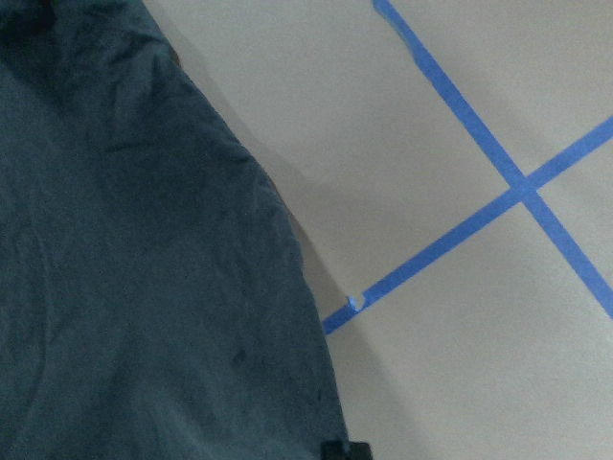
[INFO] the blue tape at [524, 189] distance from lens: 266 mm
